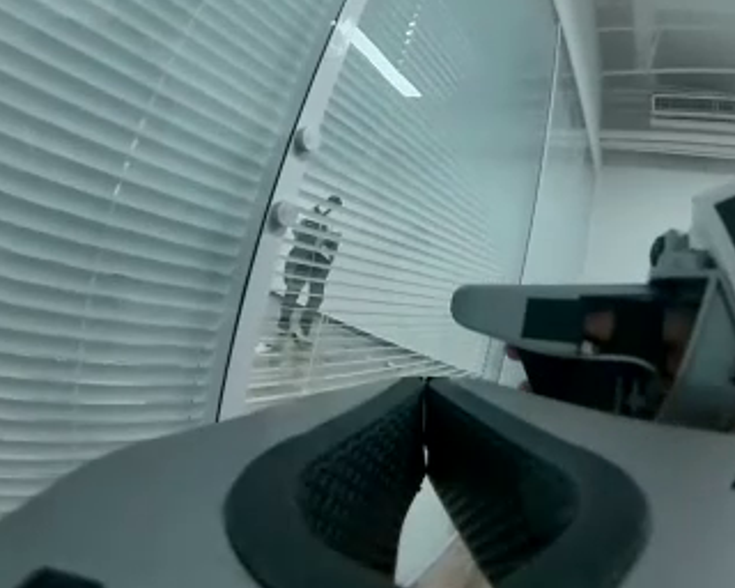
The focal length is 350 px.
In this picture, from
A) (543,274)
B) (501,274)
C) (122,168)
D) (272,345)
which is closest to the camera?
(122,168)

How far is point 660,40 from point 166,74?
4.159 m

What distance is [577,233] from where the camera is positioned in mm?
2610

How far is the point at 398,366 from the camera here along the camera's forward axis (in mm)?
778

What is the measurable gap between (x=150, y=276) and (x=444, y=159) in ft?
2.110

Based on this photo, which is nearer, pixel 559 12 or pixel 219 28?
pixel 219 28

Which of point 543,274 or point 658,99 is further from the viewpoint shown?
point 658,99

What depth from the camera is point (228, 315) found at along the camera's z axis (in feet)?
1.468

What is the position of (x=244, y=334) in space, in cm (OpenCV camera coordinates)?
(-16.1, 5.6, 46.4)

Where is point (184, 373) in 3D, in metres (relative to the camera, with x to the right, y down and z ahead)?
(-0.225, 0.105, 0.426)

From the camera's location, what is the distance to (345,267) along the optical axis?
1.909 feet

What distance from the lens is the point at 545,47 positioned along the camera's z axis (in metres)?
1.217

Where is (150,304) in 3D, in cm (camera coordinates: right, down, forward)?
(-24.3, 2.1, 37.4)

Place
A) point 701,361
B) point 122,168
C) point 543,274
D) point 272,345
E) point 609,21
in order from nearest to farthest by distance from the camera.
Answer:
1. point 701,361
2. point 122,168
3. point 272,345
4. point 543,274
5. point 609,21

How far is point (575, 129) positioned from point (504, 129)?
58.89 inches

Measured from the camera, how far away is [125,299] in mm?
352

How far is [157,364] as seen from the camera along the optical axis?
398 mm

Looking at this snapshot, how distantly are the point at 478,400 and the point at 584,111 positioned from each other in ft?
9.821

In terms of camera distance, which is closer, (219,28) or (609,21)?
(219,28)

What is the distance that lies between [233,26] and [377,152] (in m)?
0.319

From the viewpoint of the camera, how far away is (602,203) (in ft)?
10.528

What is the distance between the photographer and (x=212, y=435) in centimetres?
7.9

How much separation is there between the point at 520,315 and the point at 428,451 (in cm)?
7.6
